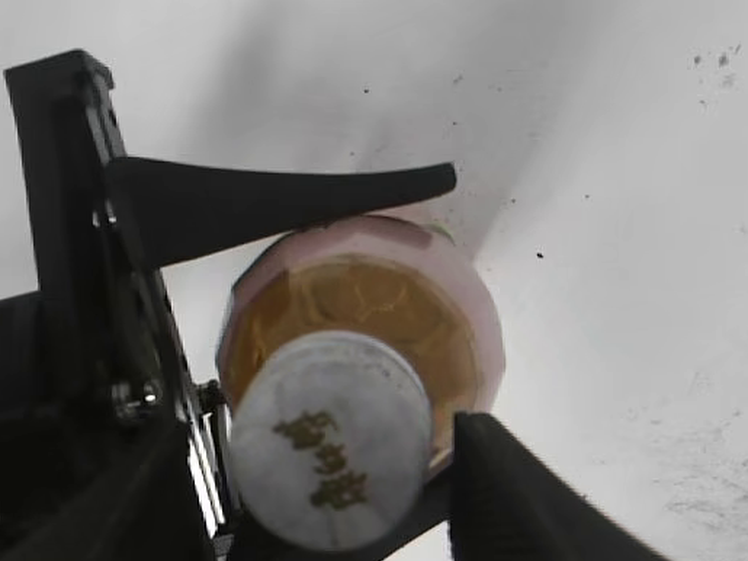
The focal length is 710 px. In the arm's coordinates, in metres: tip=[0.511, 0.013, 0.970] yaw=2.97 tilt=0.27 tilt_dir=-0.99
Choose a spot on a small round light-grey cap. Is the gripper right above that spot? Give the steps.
Small round light-grey cap: pixel (328, 435)
Going straight down, the gripper lands at: (396, 283)
Offset right in the image ≈ 0.006 m (as if seen from straight overhead; perspective puts the point's pixel left of the landing spot)
Offset up in the image ≈ 0.018 m (as if seen from straight overhead; perspective puts the point's pixel below the landing spot)
Image right, in the arm's axes = (cos(yaw), sin(yaw)) = (cos(2.97), sin(2.97)) = (-0.985, 0.171)
Image up, in the arm's axes = (-sin(yaw), cos(yaw)) = (-0.171, -0.985)
Move = offset right * image right + offset up * image up = 0.006 * (-0.985, 0.171) + 0.018 * (-0.171, -0.985) = (-0.009, -0.017) m
Goal = tip + move = (0.511, 0.013) + (-0.009, -0.017) = (0.502, -0.004) m
Length of the move = sqrt((-0.009)^2 + (-0.017)^2) = 0.019 m
Lined up (within 0.02 m)? 0.019 < 0.02, so yes
